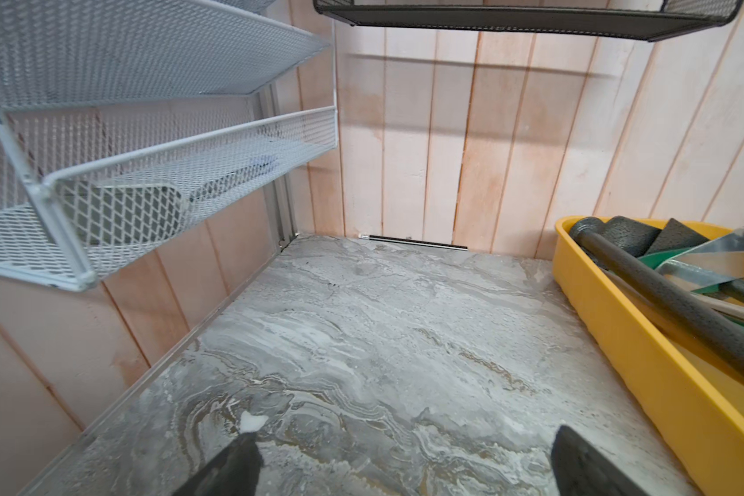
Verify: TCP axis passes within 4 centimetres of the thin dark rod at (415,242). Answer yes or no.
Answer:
no
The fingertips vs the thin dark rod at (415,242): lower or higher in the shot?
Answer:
lower
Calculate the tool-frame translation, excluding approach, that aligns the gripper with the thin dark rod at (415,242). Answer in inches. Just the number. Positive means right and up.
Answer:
0.7, -3.5
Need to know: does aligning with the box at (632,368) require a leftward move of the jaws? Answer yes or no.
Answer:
no
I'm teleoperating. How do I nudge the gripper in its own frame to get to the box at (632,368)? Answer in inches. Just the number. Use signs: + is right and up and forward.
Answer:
7.4, -3.5, 4.8
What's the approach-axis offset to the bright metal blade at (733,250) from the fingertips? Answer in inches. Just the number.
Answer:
9.7
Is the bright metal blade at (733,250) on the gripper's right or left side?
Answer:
right
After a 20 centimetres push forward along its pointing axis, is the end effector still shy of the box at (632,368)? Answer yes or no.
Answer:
no
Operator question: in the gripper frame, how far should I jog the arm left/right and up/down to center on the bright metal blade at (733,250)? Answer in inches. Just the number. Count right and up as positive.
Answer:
14.6, -1.7
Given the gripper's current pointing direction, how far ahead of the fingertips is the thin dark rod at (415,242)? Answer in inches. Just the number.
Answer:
15.2
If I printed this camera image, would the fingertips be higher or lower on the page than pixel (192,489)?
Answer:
higher
